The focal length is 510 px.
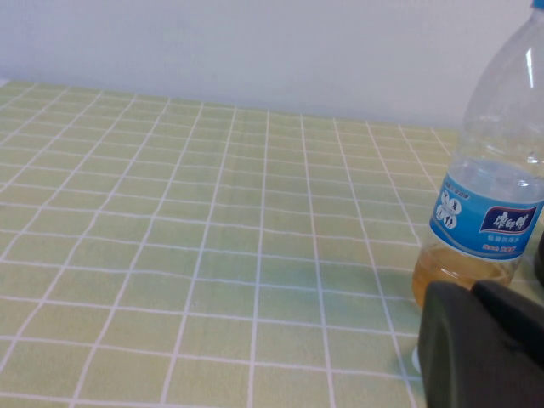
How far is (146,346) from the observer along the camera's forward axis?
31.7 cm

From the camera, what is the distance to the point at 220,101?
28.66 inches

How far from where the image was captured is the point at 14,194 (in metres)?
0.46

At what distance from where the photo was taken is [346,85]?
71.1 cm

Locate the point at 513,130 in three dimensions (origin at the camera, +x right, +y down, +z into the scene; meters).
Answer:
(0.140, -0.046, 0.297)

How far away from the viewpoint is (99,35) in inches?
27.00

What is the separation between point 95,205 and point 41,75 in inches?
14.11

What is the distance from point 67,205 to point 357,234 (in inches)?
10.08

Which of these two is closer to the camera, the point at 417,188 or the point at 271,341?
the point at 271,341

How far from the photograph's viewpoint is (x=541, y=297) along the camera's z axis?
1.326 feet

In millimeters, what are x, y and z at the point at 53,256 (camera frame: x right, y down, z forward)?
(-160, 34, 385)

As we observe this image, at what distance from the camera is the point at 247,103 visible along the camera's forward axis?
0.73 metres

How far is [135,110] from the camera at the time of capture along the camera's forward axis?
2.203 ft

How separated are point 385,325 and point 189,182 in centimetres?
24.7

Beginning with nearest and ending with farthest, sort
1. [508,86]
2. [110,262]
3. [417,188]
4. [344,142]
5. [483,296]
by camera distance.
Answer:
[483,296], [508,86], [110,262], [417,188], [344,142]

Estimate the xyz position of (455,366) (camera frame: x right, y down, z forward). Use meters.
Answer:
(0.027, 0.023, 0.075)

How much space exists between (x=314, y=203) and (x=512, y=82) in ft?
0.78

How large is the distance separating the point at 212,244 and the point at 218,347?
11.4cm

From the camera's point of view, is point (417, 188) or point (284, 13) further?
point (284, 13)

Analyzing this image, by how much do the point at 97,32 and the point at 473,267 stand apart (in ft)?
1.87

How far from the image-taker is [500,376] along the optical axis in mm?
72

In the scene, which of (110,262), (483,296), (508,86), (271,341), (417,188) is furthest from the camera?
(417,188)

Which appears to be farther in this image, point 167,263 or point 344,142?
point 344,142
